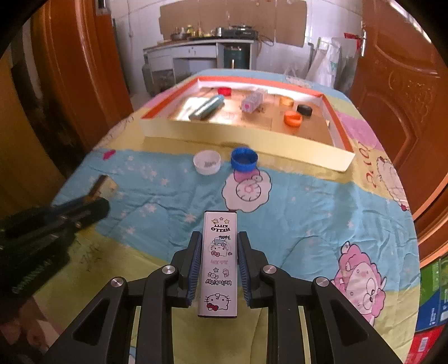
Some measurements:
foreground pick, point (250, 136) vs the white cartoon-printed box @ (218, 262) = white cartoon-printed box @ (218, 262)
front-most of point (105, 101), point (196, 305) = point (196, 305)
foreground pick, point (299, 60) vs point (355, 182) = point (355, 182)
